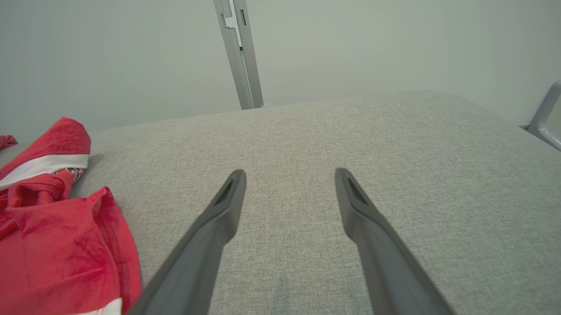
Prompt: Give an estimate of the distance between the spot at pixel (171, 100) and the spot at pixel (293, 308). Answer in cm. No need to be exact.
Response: Just about 70 centimetres.

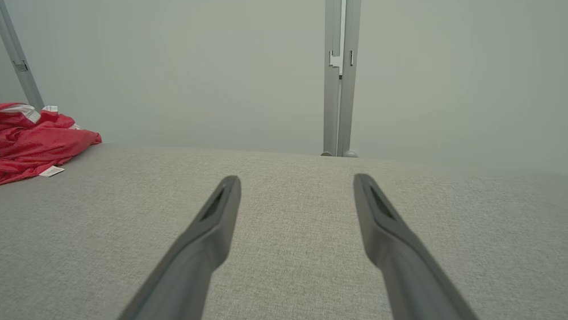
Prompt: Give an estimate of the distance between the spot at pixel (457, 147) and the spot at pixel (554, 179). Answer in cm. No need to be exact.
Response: Just about 31 centimetres.

